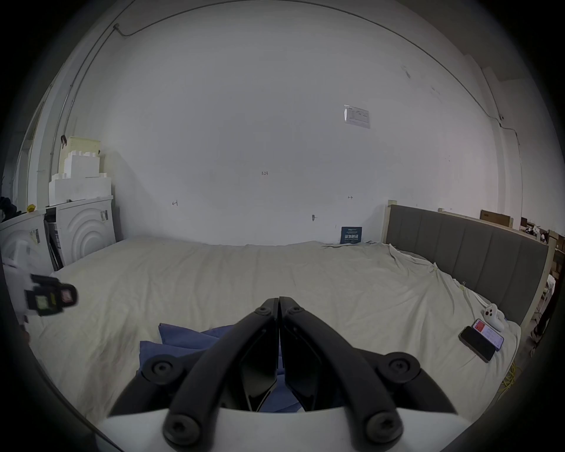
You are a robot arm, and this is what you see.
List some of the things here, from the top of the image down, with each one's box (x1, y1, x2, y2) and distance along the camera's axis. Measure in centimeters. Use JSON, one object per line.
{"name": "white paper sign", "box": [344, 105, 370, 128], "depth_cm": 101.3}
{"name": "dark blue box", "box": [340, 227, 362, 244], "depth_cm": 118.2}

